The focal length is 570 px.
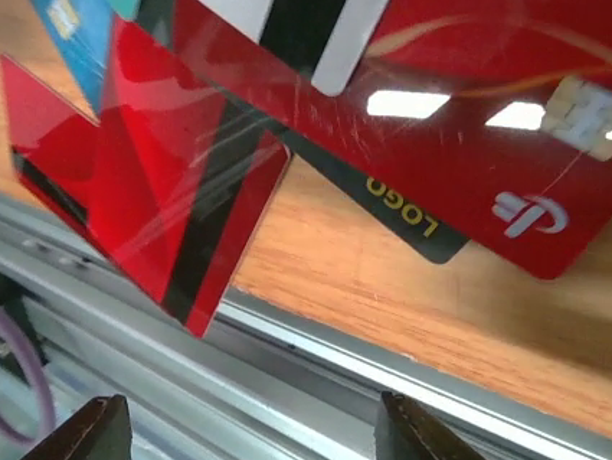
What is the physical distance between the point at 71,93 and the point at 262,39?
0.076 meters

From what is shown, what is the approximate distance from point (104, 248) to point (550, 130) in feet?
0.476

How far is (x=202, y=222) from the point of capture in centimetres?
14.3

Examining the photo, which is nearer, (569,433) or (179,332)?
(569,433)

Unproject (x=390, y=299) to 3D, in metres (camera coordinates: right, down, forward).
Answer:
(0.017, 0.014, 0.120)

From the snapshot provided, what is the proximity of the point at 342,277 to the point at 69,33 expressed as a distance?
0.091 meters

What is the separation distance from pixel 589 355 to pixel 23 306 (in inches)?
9.50

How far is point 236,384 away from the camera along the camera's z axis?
17.6 centimetres

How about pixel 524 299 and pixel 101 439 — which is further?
pixel 524 299

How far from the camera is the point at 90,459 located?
76 mm

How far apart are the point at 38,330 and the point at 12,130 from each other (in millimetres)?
122

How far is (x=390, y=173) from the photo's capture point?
10.2 cm

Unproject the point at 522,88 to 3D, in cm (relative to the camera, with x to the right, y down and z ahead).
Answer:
(3.0, -2.0, 8.2)

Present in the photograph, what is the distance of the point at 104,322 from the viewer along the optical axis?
0.692 feet

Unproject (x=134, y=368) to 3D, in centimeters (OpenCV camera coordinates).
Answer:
(-6.7, 5.4, 21.5)

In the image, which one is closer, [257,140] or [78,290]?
[257,140]

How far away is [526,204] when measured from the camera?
0.090m

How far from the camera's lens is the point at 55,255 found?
0.251m

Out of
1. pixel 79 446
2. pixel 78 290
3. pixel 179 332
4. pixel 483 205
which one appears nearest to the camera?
pixel 79 446

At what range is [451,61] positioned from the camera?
0.281 feet

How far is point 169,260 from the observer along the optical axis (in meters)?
0.162

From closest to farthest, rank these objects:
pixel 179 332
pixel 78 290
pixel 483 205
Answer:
pixel 483 205
pixel 179 332
pixel 78 290
